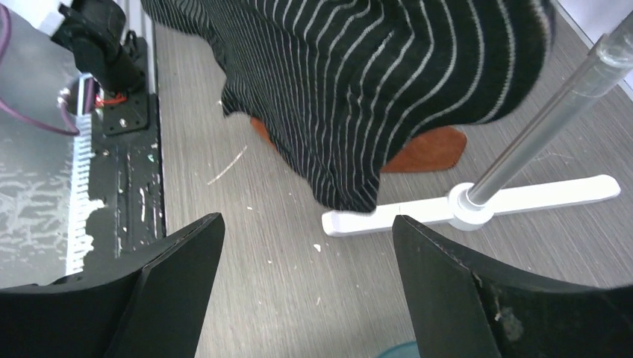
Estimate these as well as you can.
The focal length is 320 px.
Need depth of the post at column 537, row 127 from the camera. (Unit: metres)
0.259
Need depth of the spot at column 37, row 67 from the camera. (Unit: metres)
0.560
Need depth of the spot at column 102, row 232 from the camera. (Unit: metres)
0.430
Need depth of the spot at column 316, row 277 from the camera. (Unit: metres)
0.397
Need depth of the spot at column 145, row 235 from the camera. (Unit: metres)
0.429
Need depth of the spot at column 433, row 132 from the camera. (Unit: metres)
0.466
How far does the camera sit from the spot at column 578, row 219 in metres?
0.411
